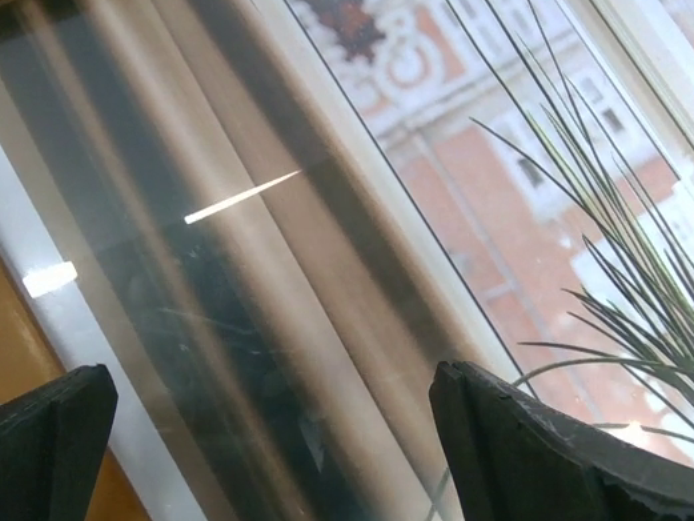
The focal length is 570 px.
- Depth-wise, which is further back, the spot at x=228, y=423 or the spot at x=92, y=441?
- The spot at x=228, y=423
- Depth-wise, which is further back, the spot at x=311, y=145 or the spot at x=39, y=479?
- The spot at x=311, y=145
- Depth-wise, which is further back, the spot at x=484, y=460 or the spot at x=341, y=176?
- The spot at x=341, y=176
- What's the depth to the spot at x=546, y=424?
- Roughly 0.102 m
